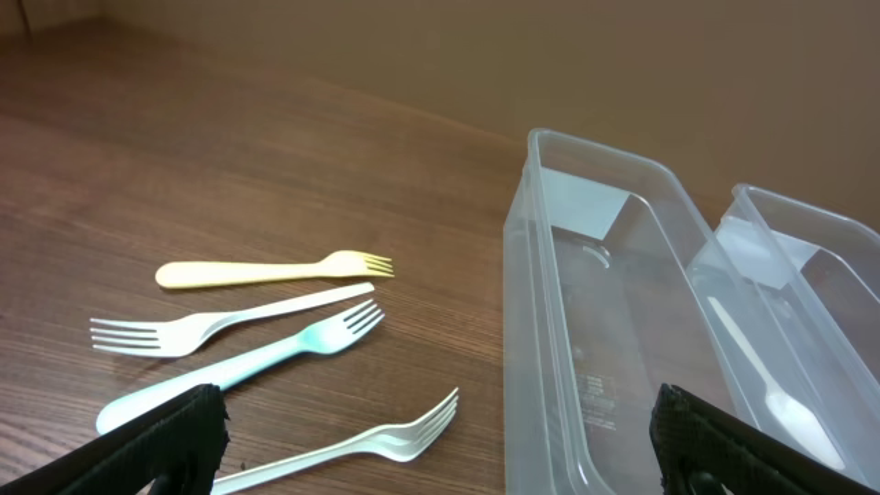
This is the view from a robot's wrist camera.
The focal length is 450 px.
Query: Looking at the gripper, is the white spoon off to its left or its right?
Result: right
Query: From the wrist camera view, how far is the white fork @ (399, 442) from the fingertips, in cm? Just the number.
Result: 16.7
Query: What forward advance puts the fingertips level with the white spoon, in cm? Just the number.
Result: 10.7
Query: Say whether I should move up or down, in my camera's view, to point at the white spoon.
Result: down
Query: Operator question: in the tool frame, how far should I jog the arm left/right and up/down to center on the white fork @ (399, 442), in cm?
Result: 2.2 left, 13.1 down
